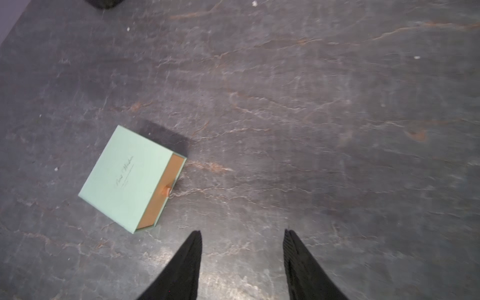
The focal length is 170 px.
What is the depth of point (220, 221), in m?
0.200
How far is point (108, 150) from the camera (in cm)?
20.8
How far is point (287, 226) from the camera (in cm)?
18.7
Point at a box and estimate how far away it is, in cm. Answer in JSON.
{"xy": [134, 175], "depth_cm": 19.3}
